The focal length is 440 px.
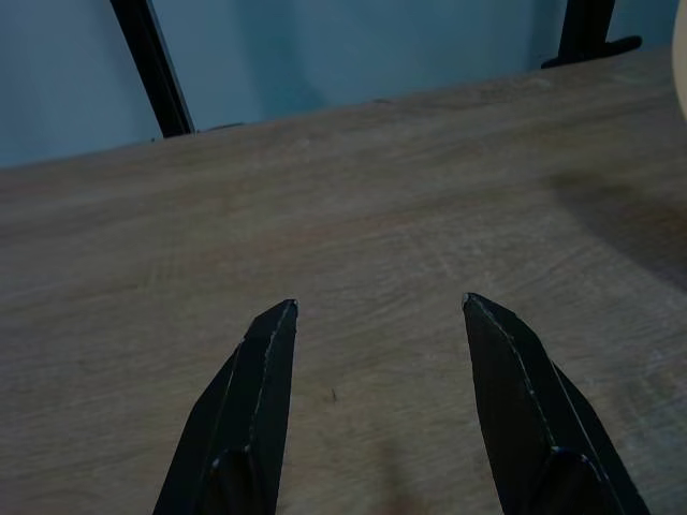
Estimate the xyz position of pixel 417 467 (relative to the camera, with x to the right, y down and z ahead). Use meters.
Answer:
(0.027, 0.083, 0.168)

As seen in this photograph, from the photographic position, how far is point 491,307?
9.4 cm

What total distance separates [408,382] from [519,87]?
39.2 cm

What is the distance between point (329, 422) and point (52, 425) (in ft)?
0.418

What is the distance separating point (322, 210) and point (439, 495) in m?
0.204

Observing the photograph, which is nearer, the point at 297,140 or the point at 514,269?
the point at 514,269

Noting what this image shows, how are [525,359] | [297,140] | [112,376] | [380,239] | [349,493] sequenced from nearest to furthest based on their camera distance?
[525,359]
[349,493]
[112,376]
[380,239]
[297,140]

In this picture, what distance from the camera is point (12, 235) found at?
327 millimetres

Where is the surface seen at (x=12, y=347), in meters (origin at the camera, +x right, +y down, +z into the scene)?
(-0.184, 0.051, 0.237)

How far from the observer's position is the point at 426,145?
0.381 meters

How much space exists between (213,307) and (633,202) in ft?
0.906

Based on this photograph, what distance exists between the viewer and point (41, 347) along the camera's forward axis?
0.235 meters

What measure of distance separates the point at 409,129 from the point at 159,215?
0.233m

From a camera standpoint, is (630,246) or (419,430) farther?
(630,246)

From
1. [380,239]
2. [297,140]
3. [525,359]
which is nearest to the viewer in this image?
[525,359]

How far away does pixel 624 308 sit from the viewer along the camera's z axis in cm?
21.9

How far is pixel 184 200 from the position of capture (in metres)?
0.346

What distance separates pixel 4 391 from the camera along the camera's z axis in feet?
0.703

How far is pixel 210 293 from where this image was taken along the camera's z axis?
0.849ft

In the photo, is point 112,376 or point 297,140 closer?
point 112,376

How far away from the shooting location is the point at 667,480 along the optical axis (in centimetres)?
15.7

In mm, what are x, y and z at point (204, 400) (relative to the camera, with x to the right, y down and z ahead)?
(-24, 25, 73)

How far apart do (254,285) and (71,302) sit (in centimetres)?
11.3
